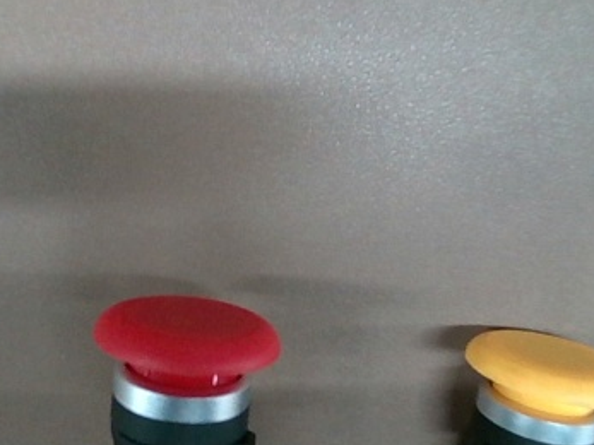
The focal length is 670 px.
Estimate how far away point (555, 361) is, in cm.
15.9
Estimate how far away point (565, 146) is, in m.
0.17
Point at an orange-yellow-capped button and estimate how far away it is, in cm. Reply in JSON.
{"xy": [552, 375], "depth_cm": 15.3}
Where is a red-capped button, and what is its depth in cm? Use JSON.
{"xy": [187, 346], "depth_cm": 13.4}
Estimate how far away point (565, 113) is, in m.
0.17
